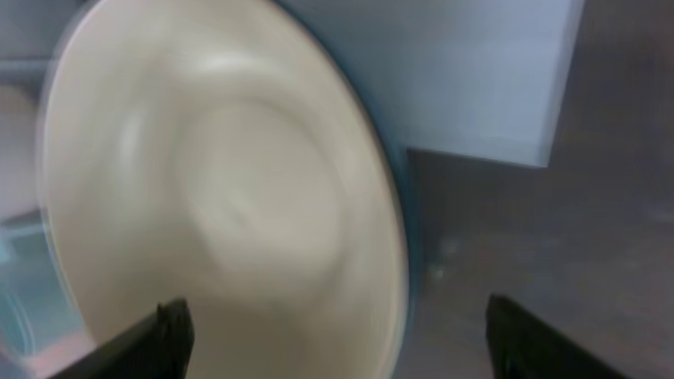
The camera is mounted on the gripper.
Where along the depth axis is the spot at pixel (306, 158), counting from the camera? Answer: Approx. 16.9 centimetres.
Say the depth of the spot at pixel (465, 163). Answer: Approx. 15.2 centimetres.
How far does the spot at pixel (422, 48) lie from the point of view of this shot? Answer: Approx. 14.9 centimetres.
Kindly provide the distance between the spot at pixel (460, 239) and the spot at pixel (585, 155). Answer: Approx. 5.7 centimetres.
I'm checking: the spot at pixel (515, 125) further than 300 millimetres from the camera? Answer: No.
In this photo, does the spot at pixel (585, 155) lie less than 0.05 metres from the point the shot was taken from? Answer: No.
